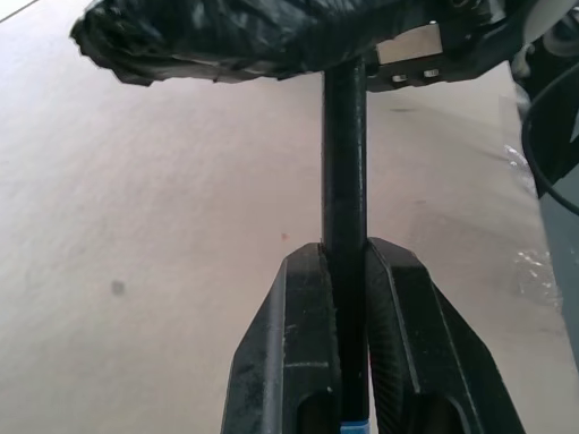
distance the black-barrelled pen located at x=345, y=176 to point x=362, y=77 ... 24 millimeters
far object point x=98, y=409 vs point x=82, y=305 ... Point x=82, y=305
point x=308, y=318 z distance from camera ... 66 millimeters
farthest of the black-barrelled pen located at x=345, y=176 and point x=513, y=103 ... Point x=513, y=103
